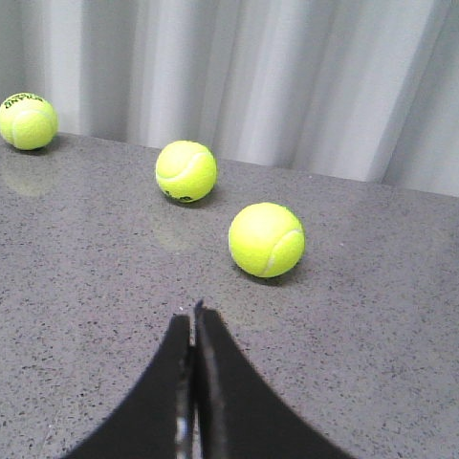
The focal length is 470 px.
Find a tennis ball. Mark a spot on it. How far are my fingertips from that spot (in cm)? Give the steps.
Where the fingertips would meet: pixel (199, 347), depth ≈ 11.7 cm
Tennis ball: pixel (265, 231), depth ≈ 39.8 cm
Forward = object depth - fingertip depth = 39.8 - 11.7 = 28.1 cm
Right of the fingertips ≈ 6.3 cm
Down from the fingertips ≈ -2.1 cm
Total distance = √(forward² + right² + down²) = √(28.1² + 6.3² + (-2.1)²) = 28.9 cm
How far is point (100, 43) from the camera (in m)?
0.590
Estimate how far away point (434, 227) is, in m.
0.557
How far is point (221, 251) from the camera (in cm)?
45.5
